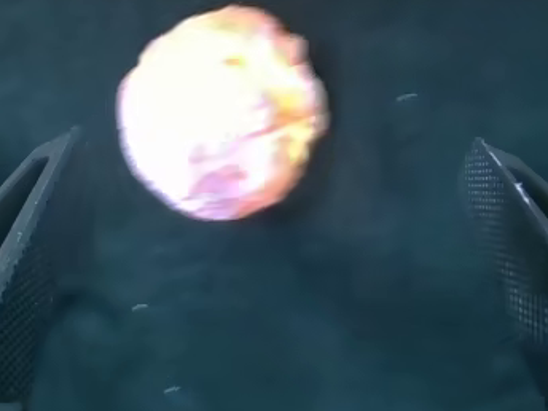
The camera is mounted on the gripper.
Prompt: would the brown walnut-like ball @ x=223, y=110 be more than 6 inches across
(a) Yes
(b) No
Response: b

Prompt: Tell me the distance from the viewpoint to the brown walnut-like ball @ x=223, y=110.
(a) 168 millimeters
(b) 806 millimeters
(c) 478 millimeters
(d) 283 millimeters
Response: a

